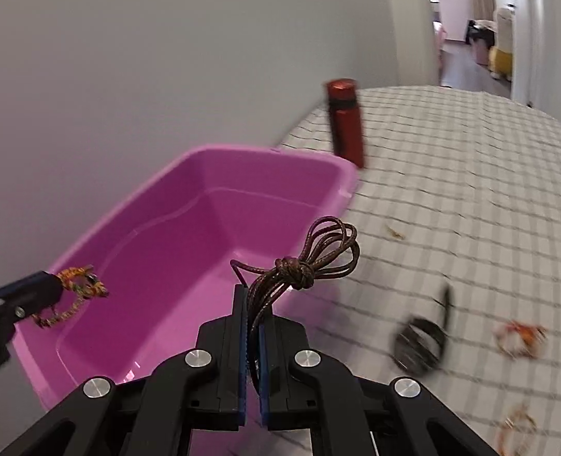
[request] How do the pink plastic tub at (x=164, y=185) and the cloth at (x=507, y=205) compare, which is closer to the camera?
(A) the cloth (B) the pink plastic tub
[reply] B
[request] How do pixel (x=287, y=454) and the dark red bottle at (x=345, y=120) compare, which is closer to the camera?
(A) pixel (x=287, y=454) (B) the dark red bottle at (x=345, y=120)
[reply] A
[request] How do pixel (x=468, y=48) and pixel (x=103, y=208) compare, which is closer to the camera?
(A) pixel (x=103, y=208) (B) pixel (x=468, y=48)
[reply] A
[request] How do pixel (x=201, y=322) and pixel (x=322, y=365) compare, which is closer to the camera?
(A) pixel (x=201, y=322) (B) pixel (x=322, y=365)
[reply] B
